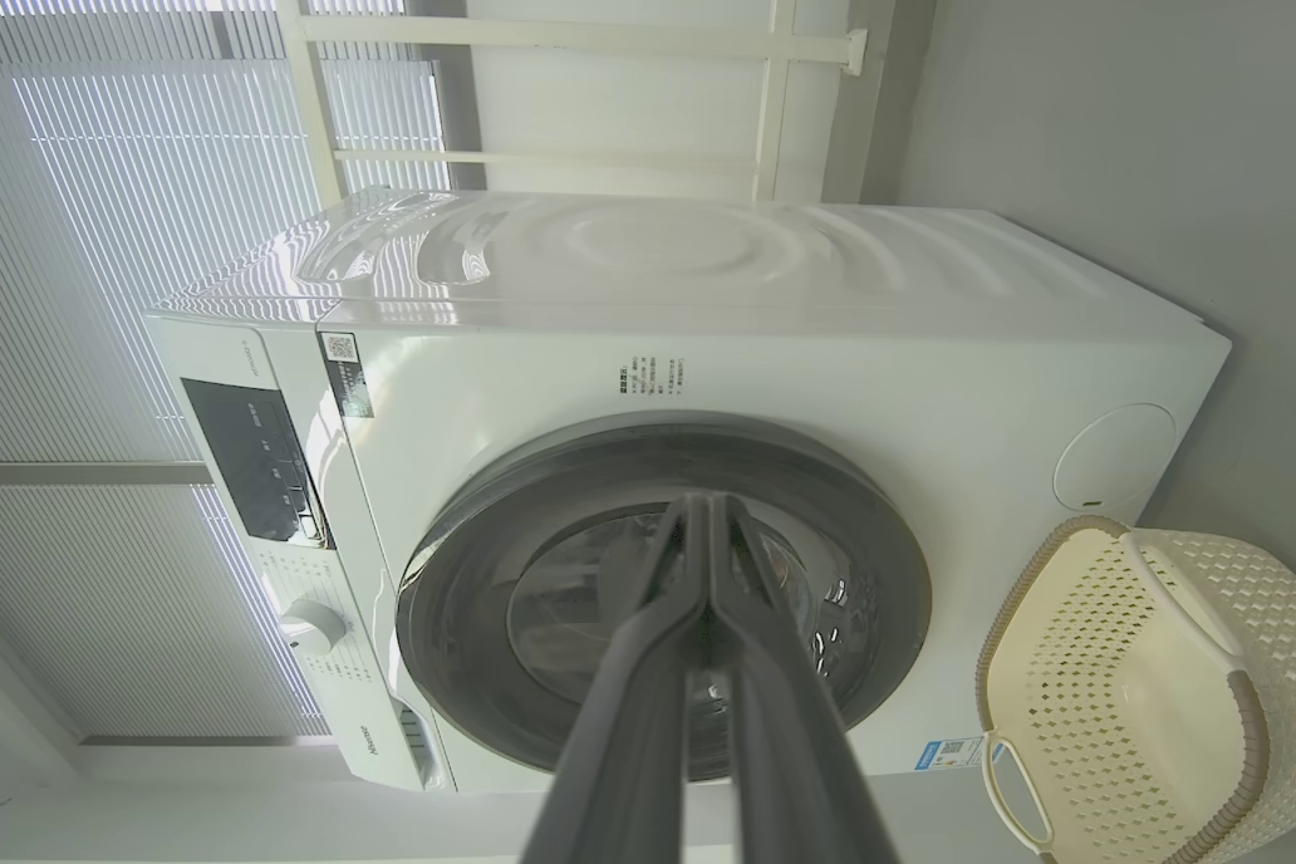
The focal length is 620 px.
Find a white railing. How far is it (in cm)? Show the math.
Position in the image: (772, 45)
Opposite edges: (293, 82), (786, 82)
Span in pixels = 786 - 293 = 493 px
True span ≈ 83.0 cm
Distance = focal length · true span / span in pixels = 620 · 83.0 / 493 = 104.4 cm
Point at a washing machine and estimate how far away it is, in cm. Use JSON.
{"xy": [482, 366], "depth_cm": 42.5}
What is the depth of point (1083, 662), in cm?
57.3
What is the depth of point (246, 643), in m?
1.74
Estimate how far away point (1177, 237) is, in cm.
52.0
